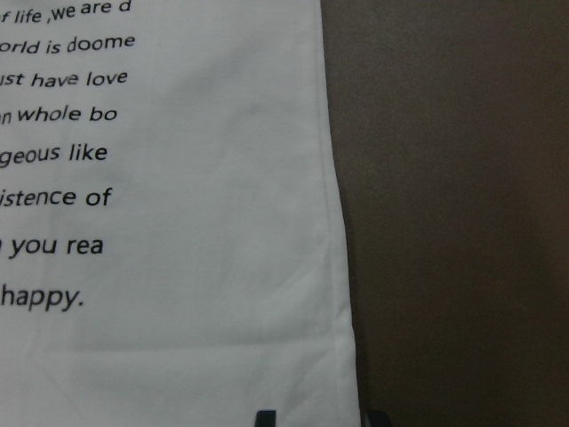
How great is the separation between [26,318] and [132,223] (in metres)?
0.058

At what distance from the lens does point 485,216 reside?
0.180 metres

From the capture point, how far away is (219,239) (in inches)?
7.09

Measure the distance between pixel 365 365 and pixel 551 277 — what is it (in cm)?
8.6

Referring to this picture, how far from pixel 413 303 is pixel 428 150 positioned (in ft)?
0.236

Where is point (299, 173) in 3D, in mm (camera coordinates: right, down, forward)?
(6, -18, 189)

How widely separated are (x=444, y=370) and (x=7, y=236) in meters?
0.194

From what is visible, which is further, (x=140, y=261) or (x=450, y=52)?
(x=450, y=52)

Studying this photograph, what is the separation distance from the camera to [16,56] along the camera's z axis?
22.0 cm

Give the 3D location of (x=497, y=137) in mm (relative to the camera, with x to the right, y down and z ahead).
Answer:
(100, -35, 193)

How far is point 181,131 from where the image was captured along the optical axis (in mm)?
200

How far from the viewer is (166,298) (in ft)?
0.565

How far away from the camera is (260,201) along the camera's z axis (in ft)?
0.608

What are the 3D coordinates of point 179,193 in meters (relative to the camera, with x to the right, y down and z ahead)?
(-0.049, -0.009, 0.189)

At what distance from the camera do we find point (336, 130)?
199mm

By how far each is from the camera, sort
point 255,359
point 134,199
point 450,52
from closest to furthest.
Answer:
point 255,359, point 134,199, point 450,52

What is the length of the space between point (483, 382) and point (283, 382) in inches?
3.02

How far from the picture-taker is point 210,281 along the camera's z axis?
0.174 metres

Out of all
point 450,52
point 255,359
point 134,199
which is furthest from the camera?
point 450,52

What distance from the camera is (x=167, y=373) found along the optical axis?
0.162 m

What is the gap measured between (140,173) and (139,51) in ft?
0.237

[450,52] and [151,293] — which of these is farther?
[450,52]
